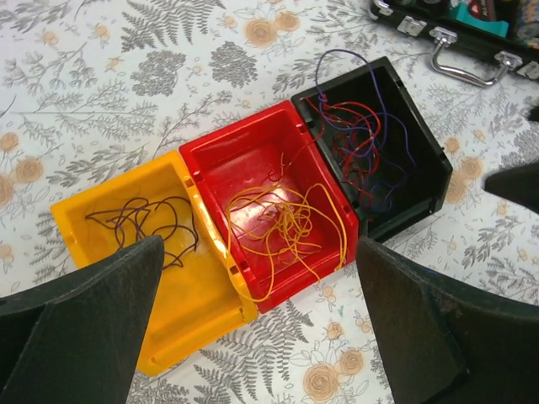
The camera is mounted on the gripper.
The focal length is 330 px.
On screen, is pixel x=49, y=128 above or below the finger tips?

above

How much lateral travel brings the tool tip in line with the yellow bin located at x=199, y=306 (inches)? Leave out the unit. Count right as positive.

-2.6

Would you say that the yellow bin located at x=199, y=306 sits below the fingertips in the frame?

yes

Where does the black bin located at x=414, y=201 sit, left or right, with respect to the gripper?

right

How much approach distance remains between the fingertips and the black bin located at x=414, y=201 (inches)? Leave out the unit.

6.9

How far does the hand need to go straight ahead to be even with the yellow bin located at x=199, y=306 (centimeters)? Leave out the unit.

6.0

